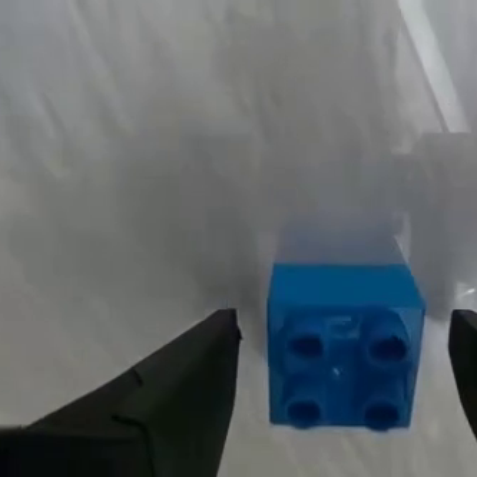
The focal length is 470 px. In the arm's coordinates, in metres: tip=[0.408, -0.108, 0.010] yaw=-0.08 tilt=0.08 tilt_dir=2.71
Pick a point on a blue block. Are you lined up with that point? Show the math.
Blue block: at (343, 344)
Where the gripper would land: (343, 339)
Offset right in the picture ≈ 0.000 m
Offset up in the picture ≈ 0.005 m
Picture right, in the arm's axes = (cos(yaw), sin(yaw)) = (cos(-0.08), sin(-0.08)) = (0.997, -0.080)
Picture up, in the arm's axes = (-sin(yaw), cos(yaw)) = (0.080, 0.997)
Move = offset right · picture right + offset up · picture up = 0.000 · (0.997, -0.080) + 0.005 · (0.080, 0.997) = (0.000, 0.005) m
Target = tip + move = (0.408, -0.108) + (0.000, 0.005) = (0.408, -0.103) m
Length of the move = √(0.000² + 0.005²) = 0.005 m
Lined up (within 0.02 m)? 0.005 < 0.02, so yes
